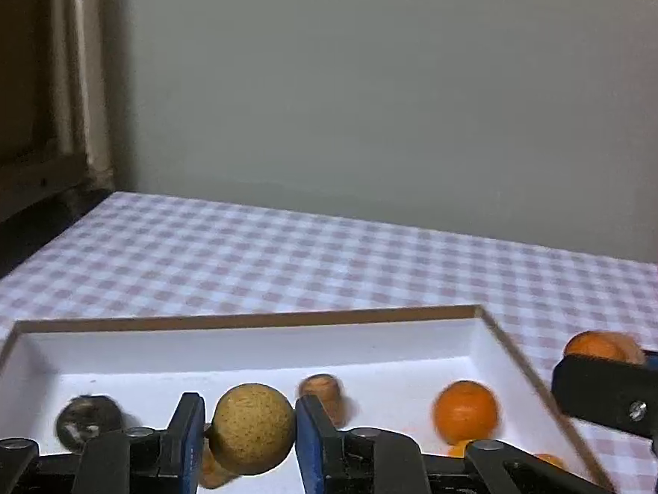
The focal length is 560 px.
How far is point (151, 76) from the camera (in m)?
0.70
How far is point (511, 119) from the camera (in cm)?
56.0
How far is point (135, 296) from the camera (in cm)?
48.9
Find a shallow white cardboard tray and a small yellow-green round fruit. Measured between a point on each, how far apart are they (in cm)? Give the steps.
Shallow white cardboard tray: pixel (390, 359), depth ≈ 38.8 cm
Small yellow-green round fruit: pixel (252, 430), depth ≈ 13.8 cm
Gap across the image ≈ 10.4 cm
Depth gap = 38.8 - 13.8 = 25.0 cm
Straight-line distance = √(gap across the image² + depth gap²) = √(10.4² + 25.0²) = 27.1 cm
